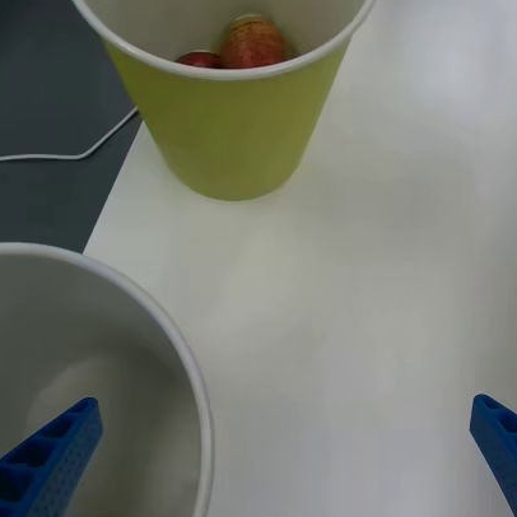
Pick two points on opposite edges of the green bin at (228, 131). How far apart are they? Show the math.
Physical size: about 15.8 cm
Edges: (94, 29), (357, 29)
Size in the image = 357 - 94 = 263 px
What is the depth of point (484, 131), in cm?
58.0
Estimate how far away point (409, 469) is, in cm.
45.8
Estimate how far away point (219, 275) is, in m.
0.500
